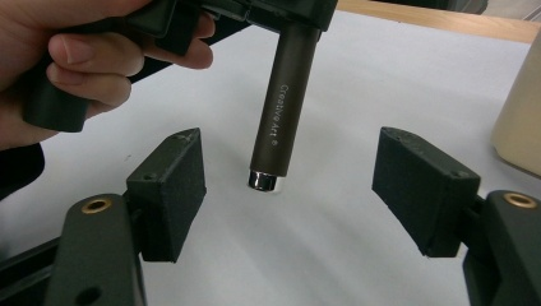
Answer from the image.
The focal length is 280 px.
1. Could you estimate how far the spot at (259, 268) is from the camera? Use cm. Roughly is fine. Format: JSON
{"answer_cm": 17}
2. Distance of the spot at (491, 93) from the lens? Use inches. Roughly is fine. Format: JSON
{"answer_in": 9}
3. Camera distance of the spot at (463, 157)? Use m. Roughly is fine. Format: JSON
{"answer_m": 0.20}
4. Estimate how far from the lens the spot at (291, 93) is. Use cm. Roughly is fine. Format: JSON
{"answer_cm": 13}
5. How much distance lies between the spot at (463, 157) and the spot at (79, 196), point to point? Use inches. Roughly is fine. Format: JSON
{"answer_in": 12}
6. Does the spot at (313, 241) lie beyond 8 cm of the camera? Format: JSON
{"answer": true}
